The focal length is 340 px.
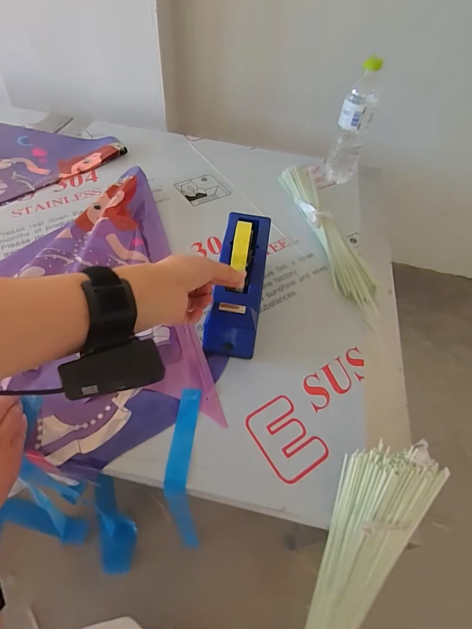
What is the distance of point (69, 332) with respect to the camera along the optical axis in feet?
0.80

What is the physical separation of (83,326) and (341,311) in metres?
0.40

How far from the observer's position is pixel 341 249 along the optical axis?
0.60 meters

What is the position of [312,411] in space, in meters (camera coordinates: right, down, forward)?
(0.098, 0.124, 0.441)

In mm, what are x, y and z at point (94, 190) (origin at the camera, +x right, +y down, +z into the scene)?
(-289, -253, 704)

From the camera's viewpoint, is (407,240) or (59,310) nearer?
(59,310)

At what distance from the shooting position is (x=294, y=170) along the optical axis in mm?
748

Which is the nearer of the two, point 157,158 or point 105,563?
point 105,563

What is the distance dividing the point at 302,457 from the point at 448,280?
3.824ft

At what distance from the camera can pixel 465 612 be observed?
2.661ft

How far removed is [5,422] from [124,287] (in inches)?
9.00

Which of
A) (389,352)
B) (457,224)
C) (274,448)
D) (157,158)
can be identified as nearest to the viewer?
(274,448)

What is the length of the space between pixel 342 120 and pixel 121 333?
2.197ft

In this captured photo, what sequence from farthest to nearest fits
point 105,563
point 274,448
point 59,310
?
1. point 105,563
2. point 274,448
3. point 59,310

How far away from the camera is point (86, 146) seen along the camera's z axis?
789 mm

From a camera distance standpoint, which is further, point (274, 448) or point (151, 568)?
point (151, 568)

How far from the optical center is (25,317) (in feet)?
0.74

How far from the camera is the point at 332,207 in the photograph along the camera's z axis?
31.78 inches

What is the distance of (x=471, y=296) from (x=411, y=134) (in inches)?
23.30

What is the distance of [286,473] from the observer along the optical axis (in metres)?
0.39

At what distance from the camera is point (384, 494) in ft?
1.06

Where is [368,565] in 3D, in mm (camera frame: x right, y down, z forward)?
(135, 257, 353)

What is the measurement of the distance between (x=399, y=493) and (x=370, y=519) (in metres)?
0.04
